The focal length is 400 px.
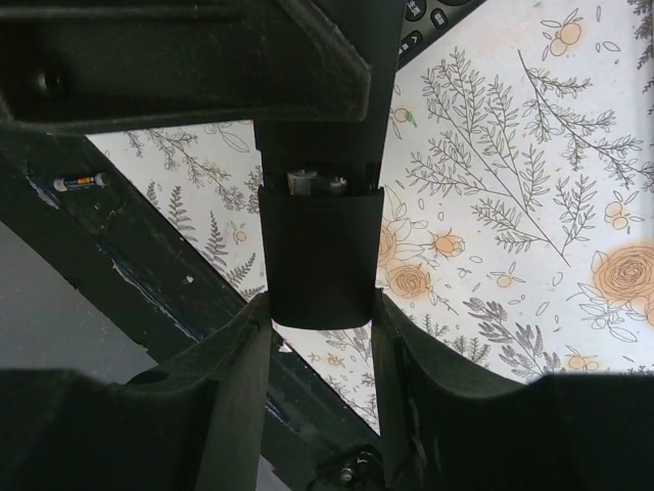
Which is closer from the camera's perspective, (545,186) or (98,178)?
(545,186)

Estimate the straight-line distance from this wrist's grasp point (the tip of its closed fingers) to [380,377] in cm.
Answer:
4.2

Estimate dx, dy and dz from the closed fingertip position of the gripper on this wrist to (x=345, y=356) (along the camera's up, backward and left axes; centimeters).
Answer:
(-6.7, -17.8, -1.6)

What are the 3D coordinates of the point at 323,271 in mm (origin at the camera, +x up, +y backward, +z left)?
(-7, -132, 1)

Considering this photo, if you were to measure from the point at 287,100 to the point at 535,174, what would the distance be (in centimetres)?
19.6

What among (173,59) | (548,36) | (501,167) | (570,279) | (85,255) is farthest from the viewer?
(85,255)

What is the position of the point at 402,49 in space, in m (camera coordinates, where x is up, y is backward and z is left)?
(0.105, -0.210, -0.039)

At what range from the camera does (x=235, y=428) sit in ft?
0.261

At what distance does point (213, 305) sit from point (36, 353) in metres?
0.216

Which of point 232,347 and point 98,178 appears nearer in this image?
point 232,347

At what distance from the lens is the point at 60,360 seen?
1.298 feet

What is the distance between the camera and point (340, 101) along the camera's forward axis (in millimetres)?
97

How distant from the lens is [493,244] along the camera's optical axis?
0.263 m

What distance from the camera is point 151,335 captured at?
1.167 ft

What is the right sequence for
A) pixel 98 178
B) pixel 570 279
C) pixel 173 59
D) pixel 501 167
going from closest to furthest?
pixel 173 59, pixel 501 167, pixel 570 279, pixel 98 178

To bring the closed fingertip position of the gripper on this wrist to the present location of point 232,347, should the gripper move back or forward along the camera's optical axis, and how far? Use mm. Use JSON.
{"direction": "back", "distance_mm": 56}

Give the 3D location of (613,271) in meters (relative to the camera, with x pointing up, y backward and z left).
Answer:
(-0.014, -0.257, -0.185)

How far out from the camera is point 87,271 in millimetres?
336

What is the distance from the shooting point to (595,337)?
0.280 m

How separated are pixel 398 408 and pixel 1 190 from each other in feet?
1.205

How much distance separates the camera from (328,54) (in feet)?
0.295

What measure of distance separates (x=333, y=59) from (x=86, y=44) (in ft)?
0.175

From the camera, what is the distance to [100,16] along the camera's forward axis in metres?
0.080

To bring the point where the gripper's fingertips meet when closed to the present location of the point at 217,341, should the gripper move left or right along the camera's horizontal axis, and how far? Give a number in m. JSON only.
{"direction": "left", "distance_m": 0.025}

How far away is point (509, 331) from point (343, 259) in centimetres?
21.2

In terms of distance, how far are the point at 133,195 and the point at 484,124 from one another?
248 mm

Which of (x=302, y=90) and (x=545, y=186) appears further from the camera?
(x=545, y=186)
